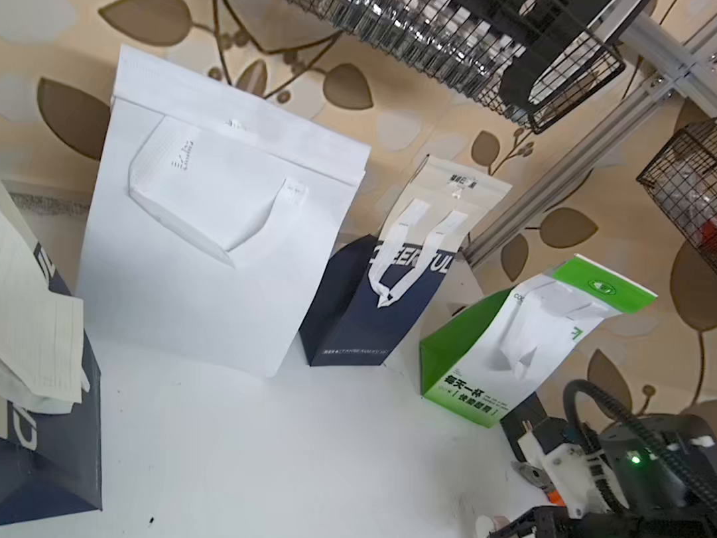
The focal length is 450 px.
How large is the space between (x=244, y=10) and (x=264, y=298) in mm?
272

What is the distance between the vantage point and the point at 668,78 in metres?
0.772

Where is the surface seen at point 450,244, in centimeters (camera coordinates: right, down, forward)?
(9.8, -2.2, 52.9)

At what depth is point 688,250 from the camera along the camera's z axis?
75.7 centimetres

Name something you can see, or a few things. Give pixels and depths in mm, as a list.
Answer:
- white bag (195, 188): 387 mm
- navy bag (36, 478): 262 mm

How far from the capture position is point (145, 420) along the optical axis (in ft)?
1.297

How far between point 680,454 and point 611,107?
1.940 ft

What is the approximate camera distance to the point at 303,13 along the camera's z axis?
49.0 centimetres

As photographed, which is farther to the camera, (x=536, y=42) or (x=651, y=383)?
(x=651, y=383)

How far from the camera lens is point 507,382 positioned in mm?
620

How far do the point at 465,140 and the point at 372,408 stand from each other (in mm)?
413

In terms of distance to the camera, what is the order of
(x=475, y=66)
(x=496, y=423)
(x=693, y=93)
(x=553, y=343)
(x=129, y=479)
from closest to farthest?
(x=129, y=479), (x=475, y=66), (x=553, y=343), (x=496, y=423), (x=693, y=93)

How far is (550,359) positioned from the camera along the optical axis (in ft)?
2.014

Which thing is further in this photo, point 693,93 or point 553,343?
point 693,93

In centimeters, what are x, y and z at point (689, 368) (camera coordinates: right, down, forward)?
(47.5, 14.3, 73.2)

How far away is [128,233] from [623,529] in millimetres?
507

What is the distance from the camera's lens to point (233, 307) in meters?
0.443

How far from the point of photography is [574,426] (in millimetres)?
489
